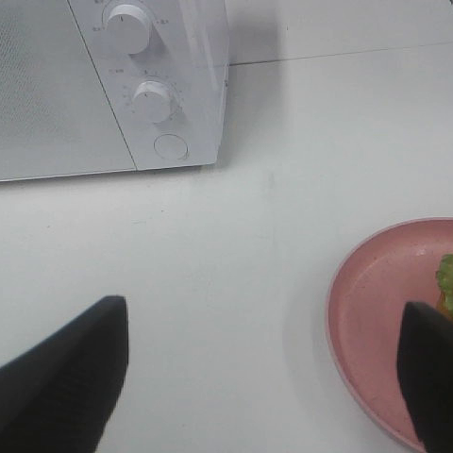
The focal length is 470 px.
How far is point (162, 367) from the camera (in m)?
0.389
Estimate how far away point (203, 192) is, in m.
0.521
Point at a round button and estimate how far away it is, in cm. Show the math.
Position in the image: (129, 24)
Opposite edges: (105, 25), (150, 32)
Apparent span = sqrt((150 - 105)^2 + (32 - 25)^2) = 46 px
Actual span: about 3.6 cm
Distance = focal length * actual span / apparent span = 470 * 3.6 / 46 = 36.8 cm
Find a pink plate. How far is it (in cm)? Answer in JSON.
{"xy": [387, 273], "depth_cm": 42.4}
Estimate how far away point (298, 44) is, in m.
0.708
